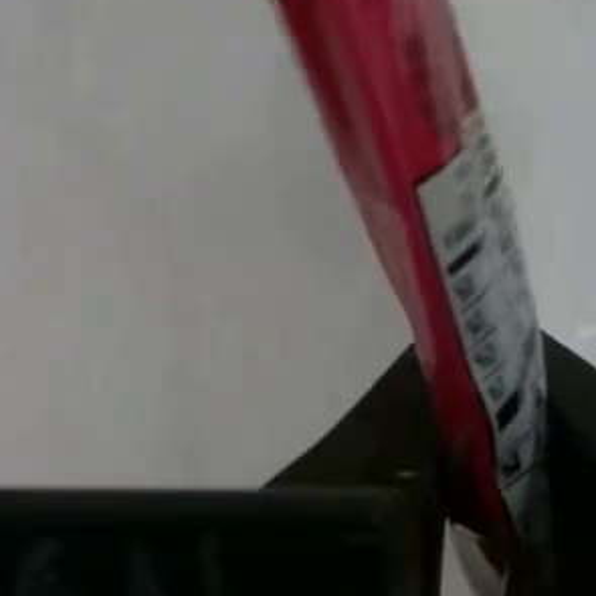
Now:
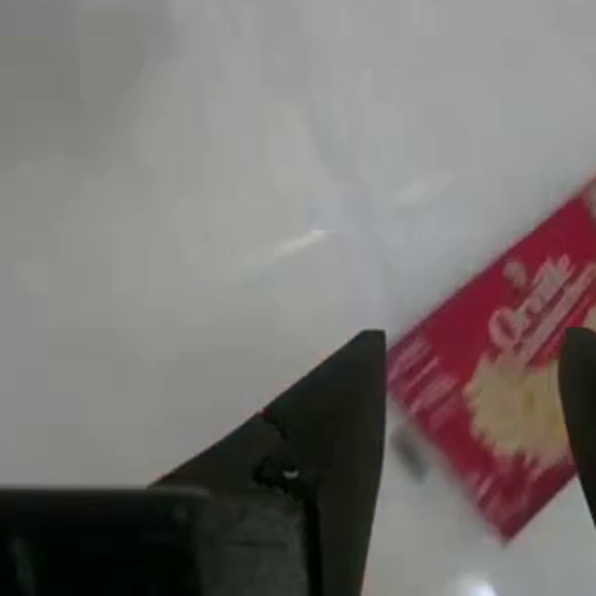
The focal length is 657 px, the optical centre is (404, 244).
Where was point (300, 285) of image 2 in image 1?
hidden
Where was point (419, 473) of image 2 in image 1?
out of view
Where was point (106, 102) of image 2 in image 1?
[258, 136]
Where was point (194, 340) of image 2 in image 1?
hidden
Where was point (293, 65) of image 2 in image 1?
[515, 131]
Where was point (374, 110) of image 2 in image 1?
out of view
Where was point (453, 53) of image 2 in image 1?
out of view
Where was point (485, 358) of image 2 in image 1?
out of view
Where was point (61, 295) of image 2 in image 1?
[126, 382]
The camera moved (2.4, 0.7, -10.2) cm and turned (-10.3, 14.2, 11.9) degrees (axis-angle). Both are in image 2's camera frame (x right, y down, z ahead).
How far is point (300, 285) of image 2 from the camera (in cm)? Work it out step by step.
Same point in image 1: hidden, so can't triangulate
Depth: about 29.9 cm
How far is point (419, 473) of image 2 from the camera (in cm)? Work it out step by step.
Same point in image 1: out of view, so can't triangulate
Depth: about 29.8 cm
